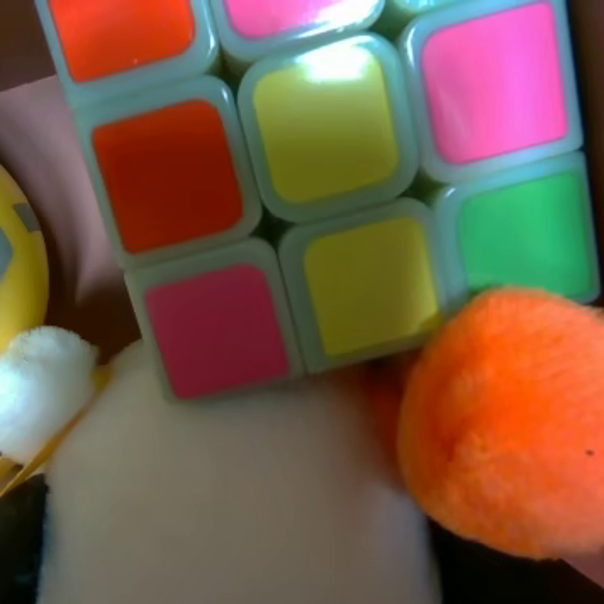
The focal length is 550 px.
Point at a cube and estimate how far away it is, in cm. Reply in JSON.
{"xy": [207, 297], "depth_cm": 6.5}
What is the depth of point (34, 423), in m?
0.08
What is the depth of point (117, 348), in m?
0.13
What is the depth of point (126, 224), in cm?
6.3
